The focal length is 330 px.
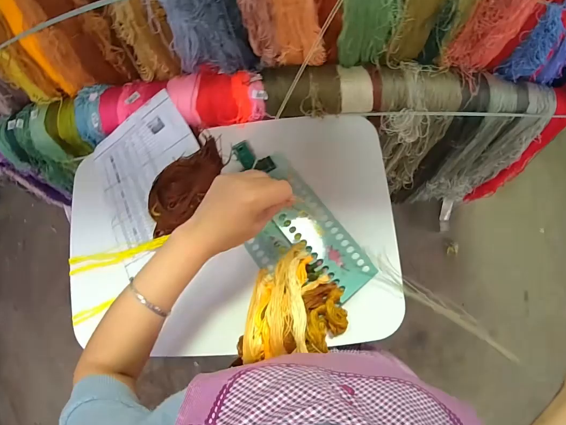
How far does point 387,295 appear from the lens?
0.48 m

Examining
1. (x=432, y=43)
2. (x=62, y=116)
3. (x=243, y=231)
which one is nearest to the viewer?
(x=243, y=231)

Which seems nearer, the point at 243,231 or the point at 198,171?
the point at 243,231

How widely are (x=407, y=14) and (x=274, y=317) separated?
0.48 metres

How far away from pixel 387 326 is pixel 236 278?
24.5 centimetres

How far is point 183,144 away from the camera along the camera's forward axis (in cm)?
55.1

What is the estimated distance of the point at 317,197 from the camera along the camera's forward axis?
523 mm

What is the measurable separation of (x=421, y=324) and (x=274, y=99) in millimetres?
1341

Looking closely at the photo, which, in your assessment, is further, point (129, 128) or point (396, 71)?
point (129, 128)

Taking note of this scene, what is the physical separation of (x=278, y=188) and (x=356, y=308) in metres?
0.24

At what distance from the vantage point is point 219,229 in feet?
1.18

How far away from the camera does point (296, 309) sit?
45.5cm

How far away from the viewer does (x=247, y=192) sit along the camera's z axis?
35.6 centimetres

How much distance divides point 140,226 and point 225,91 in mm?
270

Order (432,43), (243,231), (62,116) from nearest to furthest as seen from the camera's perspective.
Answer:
1. (243,231)
2. (432,43)
3. (62,116)

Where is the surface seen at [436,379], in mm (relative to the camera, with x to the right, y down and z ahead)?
(666, 731, 1201)

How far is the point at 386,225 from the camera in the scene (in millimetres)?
509

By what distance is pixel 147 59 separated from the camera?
0.48 metres

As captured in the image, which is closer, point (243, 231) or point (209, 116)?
point (243, 231)

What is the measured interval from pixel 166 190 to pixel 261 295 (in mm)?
224

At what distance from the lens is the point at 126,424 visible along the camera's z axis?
199mm

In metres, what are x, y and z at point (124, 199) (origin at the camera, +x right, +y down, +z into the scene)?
(-0.290, -0.028, 0.554)

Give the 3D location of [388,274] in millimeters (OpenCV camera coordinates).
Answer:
(164, 95, 490)
